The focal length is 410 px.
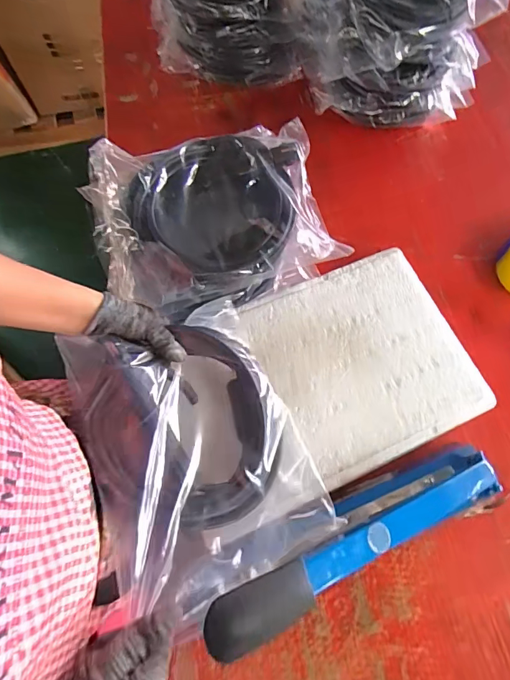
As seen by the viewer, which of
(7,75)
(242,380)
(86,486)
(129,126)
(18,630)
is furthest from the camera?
(7,75)

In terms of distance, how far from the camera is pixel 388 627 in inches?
21.65

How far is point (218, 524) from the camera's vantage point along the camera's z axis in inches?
19.26

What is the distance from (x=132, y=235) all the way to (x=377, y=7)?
520 millimetres

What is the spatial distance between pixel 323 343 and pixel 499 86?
906 millimetres

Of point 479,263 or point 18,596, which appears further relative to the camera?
point 479,263

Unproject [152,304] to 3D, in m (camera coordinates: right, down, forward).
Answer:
(-0.126, -0.052, 0.539)

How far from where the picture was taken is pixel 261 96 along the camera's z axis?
818 mm

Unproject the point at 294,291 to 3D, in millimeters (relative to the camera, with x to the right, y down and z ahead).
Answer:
(64, -82, 623)

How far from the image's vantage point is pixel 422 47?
59.1cm

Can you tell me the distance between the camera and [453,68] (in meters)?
0.648

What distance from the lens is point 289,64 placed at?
2.543 feet

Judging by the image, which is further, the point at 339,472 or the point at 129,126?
the point at 129,126

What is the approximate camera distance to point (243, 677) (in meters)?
0.555

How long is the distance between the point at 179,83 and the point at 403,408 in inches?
32.35

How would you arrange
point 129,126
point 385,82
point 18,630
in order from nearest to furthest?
point 18,630, point 385,82, point 129,126

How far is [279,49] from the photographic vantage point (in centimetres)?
75.1

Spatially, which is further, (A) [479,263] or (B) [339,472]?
(A) [479,263]

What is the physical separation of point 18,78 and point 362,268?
5.216 feet

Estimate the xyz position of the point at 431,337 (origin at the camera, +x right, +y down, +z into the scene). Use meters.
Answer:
(0.264, -0.009, 0.583)

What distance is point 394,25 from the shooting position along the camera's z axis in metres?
0.558

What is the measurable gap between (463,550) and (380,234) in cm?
49.6

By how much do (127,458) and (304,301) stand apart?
0.307 meters
